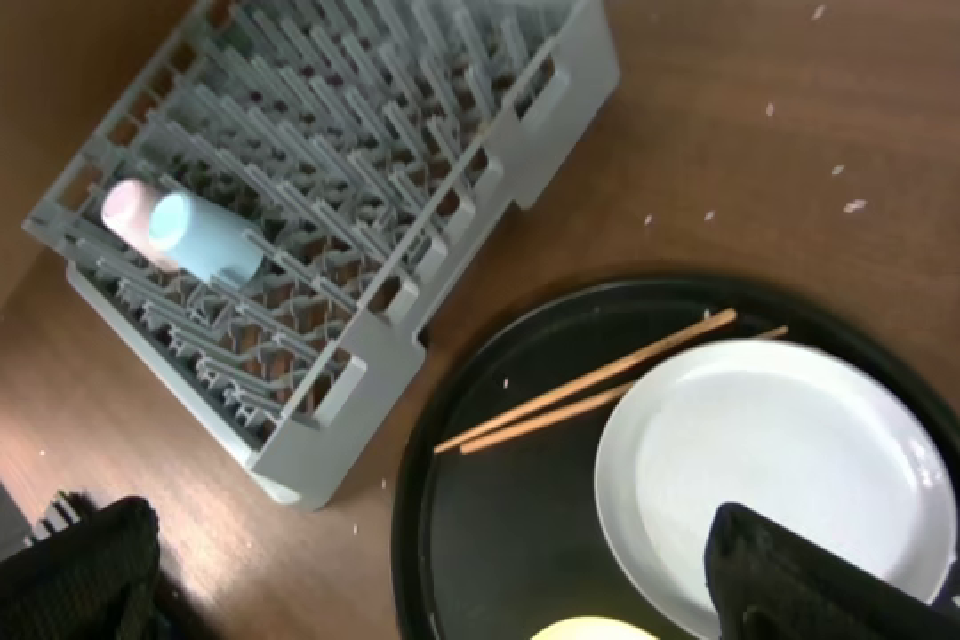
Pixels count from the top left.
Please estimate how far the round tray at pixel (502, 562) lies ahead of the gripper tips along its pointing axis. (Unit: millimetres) 227
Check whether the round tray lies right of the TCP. yep
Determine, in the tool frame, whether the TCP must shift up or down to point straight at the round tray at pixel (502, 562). down
